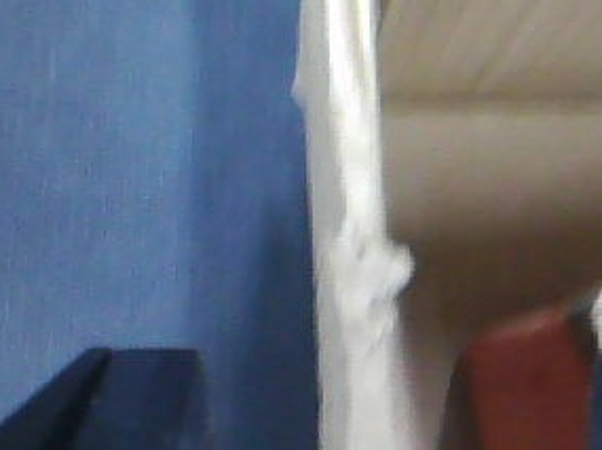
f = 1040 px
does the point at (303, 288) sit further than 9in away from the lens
yep
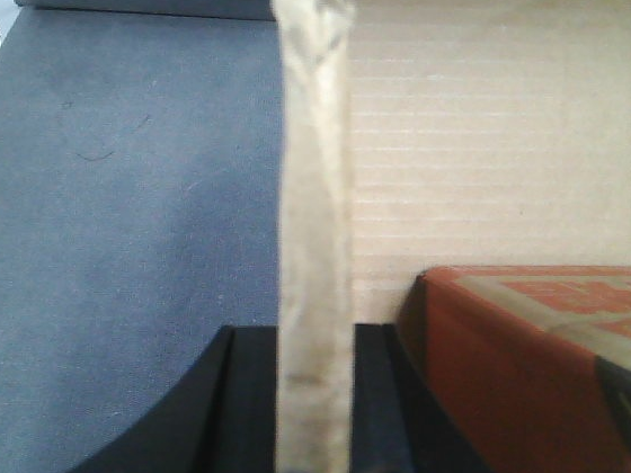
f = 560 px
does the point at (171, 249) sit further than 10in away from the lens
yep
